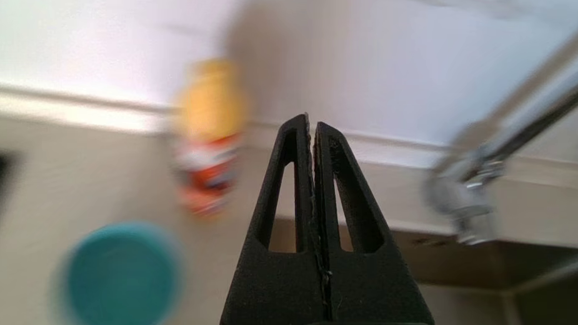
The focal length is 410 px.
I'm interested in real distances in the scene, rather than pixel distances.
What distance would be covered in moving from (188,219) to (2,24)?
277 mm

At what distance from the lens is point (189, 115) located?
308mm

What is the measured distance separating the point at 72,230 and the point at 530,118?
1.634 ft

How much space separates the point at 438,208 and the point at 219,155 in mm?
344

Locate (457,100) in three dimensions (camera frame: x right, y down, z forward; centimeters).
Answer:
(19.1, -7.1, 46.9)

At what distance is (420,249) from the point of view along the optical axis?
0.593 metres

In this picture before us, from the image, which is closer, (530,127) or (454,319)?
(530,127)

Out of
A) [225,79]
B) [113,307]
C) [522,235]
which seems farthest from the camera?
[522,235]

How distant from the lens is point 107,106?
0.478 meters

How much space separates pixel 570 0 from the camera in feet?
1.163

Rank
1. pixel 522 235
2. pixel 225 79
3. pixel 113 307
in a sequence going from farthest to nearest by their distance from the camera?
pixel 522 235 → pixel 113 307 → pixel 225 79

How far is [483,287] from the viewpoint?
72.7cm

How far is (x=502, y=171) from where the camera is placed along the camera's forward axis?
477 mm

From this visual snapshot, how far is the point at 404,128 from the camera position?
51.5 centimetres

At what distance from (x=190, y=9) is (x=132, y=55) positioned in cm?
9.4

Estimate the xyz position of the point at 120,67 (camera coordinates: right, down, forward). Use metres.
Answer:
(-0.182, -0.103, 0.425)

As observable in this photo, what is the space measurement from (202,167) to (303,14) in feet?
0.548

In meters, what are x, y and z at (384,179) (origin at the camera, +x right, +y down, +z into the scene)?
(0.132, 0.023, 0.574)

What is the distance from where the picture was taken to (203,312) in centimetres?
42.6

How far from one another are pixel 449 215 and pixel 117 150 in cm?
44.7

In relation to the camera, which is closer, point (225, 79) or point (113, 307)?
point (225, 79)

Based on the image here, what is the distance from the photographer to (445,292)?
73.1cm

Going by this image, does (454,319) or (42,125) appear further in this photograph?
(454,319)
